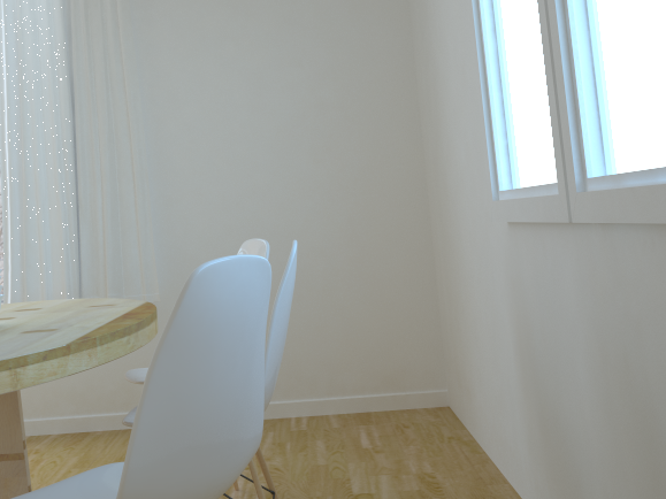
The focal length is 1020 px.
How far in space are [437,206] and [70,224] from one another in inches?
70.0

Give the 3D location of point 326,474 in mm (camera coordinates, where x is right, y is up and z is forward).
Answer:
(-32, -834, 3964)

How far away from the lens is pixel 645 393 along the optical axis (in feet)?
6.82

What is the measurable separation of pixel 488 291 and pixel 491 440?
624 mm

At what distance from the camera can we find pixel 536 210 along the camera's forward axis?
2604 mm

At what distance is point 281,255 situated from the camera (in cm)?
510

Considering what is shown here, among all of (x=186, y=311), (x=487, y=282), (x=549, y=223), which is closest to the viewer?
(x=186, y=311)

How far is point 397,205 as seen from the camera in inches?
201

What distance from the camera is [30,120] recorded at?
495 centimetres

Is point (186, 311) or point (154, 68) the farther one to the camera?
point (154, 68)

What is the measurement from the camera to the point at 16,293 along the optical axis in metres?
4.96

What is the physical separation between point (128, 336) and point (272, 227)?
2588mm

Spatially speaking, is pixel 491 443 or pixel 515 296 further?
pixel 491 443

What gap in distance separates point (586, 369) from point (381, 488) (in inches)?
55.3

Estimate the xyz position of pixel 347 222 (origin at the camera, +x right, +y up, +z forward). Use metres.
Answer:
(0.07, 0.14, 5.10)

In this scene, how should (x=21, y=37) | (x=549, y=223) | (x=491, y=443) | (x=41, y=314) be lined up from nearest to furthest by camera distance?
(x=549, y=223), (x=41, y=314), (x=491, y=443), (x=21, y=37)

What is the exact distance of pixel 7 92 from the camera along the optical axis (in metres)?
4.95

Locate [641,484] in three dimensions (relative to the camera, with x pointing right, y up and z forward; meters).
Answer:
(0.61, -0.46, 2.18)

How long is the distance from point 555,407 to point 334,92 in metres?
2.58

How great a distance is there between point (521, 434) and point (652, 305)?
1.48m

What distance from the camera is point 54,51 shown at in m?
4.96

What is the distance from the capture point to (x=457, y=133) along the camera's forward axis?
4.01 metres

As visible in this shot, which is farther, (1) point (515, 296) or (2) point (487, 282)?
(2) point (487, 282)
